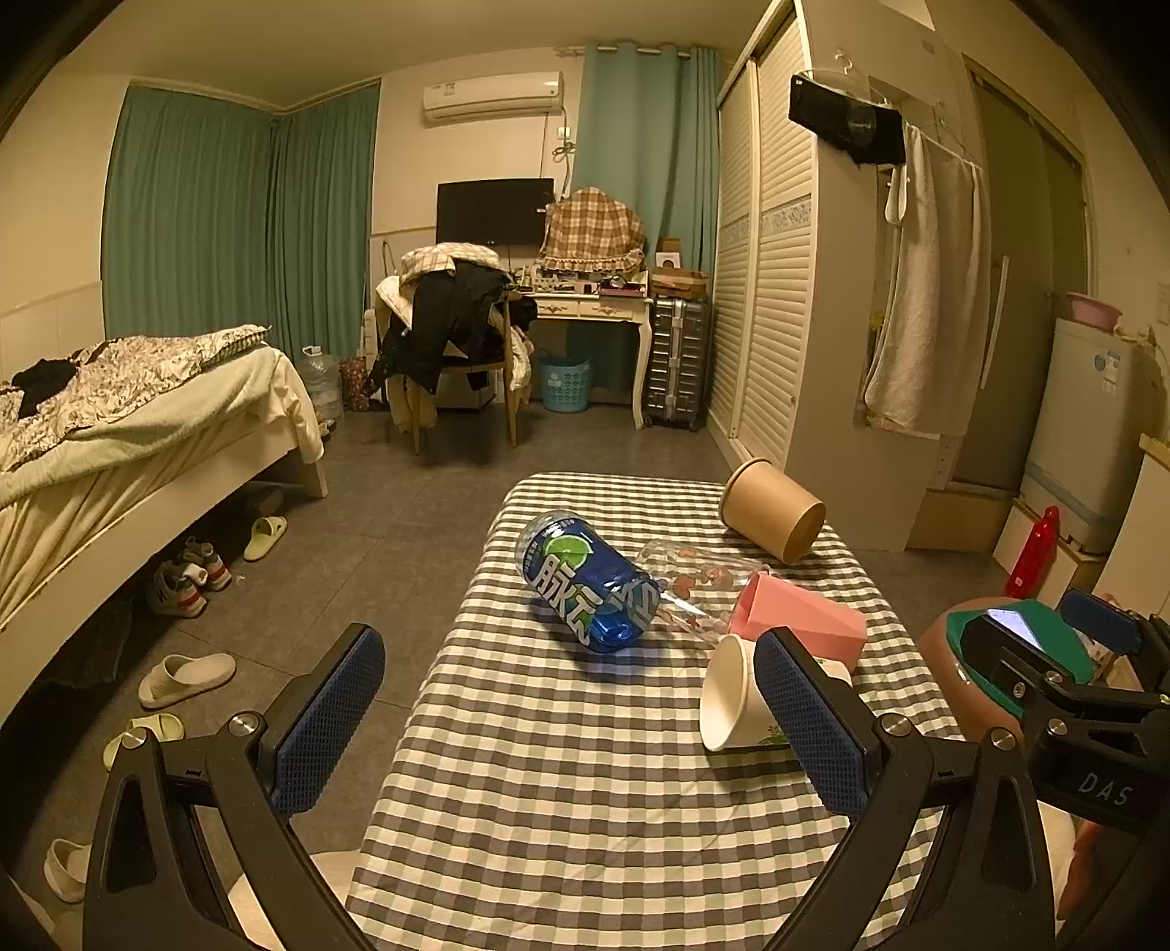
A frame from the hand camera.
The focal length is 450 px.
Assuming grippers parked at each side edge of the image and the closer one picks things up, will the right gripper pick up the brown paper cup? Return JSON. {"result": "yes"}
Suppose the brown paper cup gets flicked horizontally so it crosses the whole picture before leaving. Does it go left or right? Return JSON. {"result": "left"}
